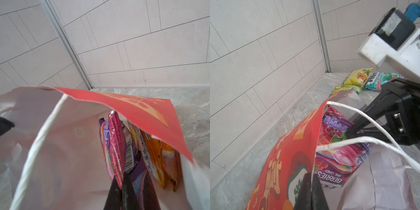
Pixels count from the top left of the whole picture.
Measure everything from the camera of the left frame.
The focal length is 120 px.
Question: How long would a straight line from the surface at 20,24 to the surface at 76,45 be?
Answer: 23.2 cm

Question: Depth reading at the pink glossy flat candy packet near 116,145?
Answer: 8.5 cm

Question: Nearer to camera: the surface at 76,45, or the surface at 202,44?
Answer: The surface at 202,44

Question: Estimate how far from the lens the surface at 65,25 is.
Answer: 65.2 cm

